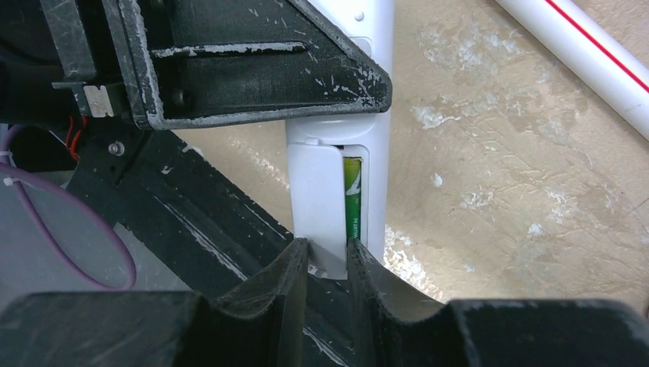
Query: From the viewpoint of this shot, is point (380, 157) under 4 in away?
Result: no
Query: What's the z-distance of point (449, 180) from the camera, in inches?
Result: 9.7
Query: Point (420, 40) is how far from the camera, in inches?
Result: 9.4
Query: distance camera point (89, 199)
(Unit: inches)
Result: 12.7
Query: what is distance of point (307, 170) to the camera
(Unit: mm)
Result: 142
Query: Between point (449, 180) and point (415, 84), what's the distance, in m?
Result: 0.075
